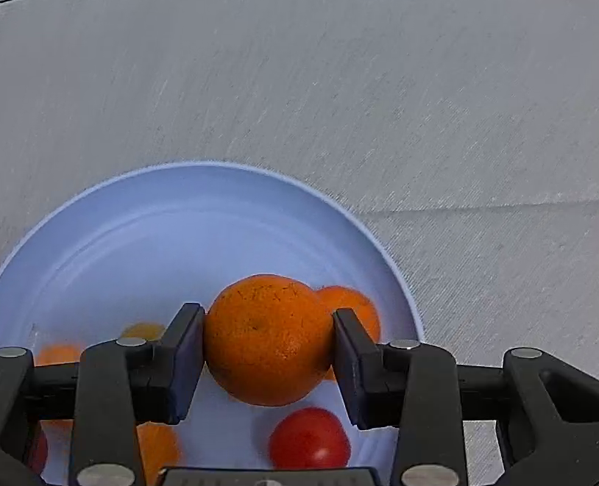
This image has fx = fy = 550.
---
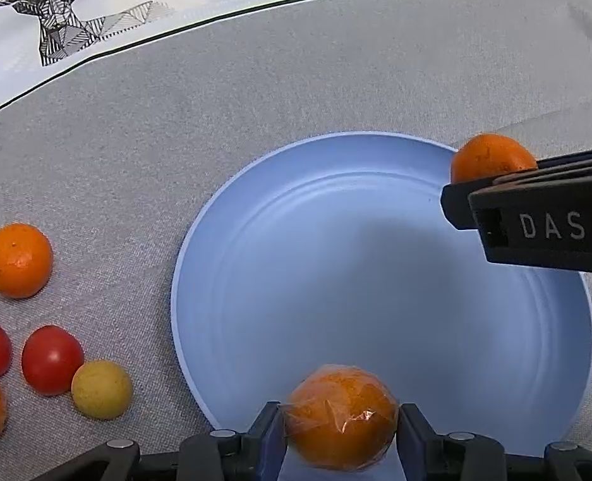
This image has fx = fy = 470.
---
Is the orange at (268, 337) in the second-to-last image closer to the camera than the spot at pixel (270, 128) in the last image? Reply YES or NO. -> YES
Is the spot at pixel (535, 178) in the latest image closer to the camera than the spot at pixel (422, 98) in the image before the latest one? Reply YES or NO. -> YES
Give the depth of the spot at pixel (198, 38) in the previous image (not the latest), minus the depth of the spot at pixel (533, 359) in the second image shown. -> 12.6 centimeters
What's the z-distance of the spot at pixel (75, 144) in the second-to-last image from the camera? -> approx. 29.8 centimeters
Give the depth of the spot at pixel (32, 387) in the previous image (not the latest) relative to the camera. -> approx. 8.5 centimeters
